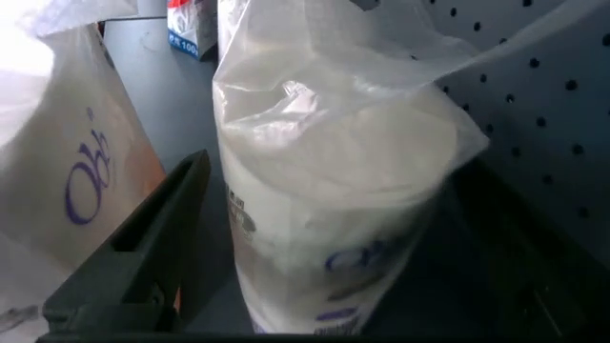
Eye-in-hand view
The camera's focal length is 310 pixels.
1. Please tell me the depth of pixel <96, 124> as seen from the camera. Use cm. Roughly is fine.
12 centimetres
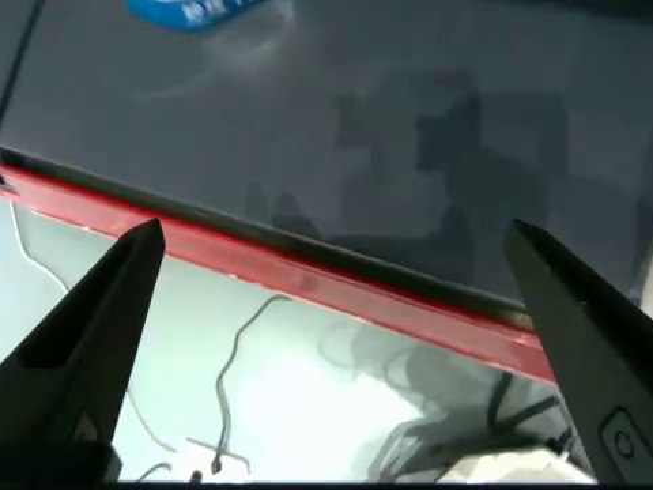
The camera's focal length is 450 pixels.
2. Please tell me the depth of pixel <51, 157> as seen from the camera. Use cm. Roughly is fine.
22 centimetres
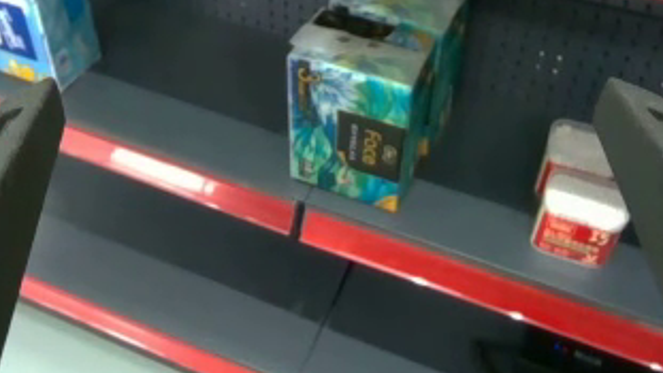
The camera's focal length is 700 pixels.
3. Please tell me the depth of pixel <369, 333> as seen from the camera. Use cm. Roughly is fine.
111 centimetres
